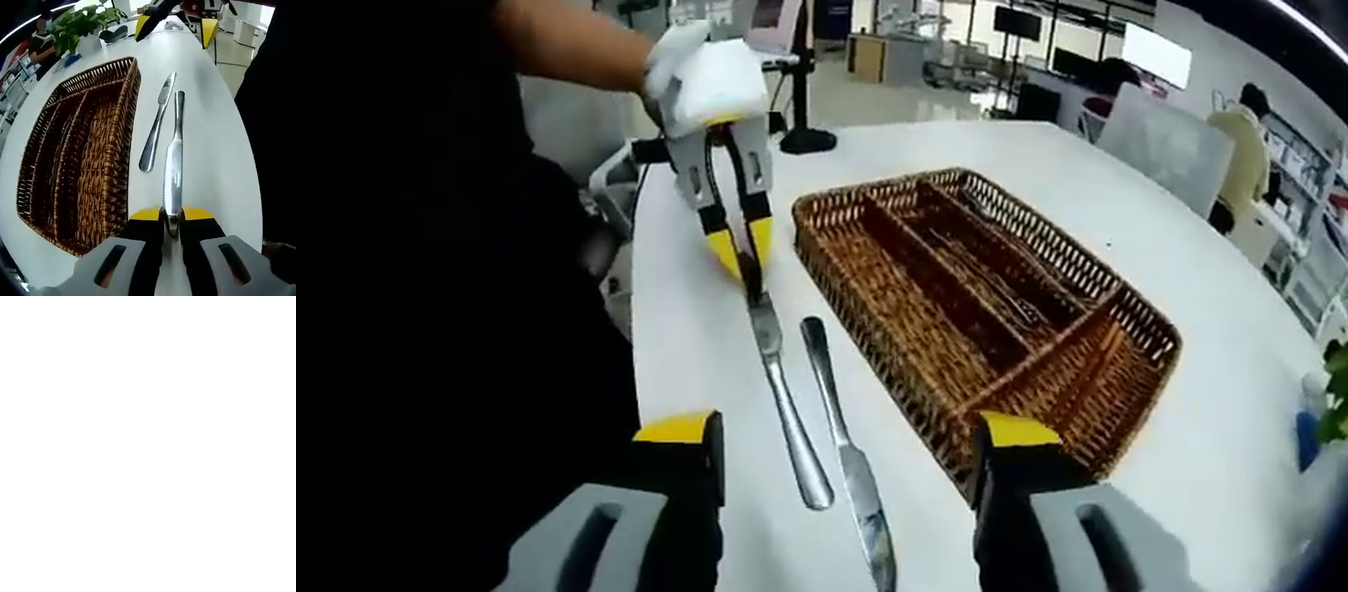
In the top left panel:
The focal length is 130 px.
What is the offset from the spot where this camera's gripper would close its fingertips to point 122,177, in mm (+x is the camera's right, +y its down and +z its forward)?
(-46, -18, 34)

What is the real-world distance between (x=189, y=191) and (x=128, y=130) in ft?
0.39

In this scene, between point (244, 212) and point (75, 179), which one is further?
point (75, 179)

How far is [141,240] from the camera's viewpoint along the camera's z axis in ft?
0.20

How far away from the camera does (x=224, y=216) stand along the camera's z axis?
123 mm

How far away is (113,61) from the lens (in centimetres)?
24.6

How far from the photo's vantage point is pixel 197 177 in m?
0.15

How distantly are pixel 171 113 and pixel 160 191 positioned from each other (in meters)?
0.12

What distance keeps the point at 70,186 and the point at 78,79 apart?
275 mm

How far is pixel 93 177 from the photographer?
177mm

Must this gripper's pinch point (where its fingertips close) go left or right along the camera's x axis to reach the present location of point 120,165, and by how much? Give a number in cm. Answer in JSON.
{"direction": "left", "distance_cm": 4.7}

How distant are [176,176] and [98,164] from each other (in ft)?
0.38

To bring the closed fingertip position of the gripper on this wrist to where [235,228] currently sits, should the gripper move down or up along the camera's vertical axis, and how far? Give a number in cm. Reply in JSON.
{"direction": "down", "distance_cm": 4.7}

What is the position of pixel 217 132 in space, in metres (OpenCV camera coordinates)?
(0.102, -0.023, 0.172)

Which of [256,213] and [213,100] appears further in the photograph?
[213,100]

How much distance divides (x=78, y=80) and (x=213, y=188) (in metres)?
0.39

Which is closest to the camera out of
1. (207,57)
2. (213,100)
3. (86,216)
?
(86,216)

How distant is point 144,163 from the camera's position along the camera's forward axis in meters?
0.18

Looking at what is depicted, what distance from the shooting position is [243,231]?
105mm

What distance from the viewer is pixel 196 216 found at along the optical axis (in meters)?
0.08

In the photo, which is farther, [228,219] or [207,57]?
[207,57]

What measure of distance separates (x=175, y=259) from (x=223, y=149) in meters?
0.16

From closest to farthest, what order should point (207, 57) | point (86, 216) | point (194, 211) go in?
1. point (194, 211)
2. point (86, 216)
3. point (207, 57)

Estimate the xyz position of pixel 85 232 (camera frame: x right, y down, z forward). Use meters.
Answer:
(-0.096, 0.118, 0.143)

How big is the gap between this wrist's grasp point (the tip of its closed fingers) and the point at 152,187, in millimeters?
41

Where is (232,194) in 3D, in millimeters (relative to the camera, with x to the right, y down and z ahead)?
(106, 59, 131)

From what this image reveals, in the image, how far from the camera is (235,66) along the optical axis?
51.28 inches
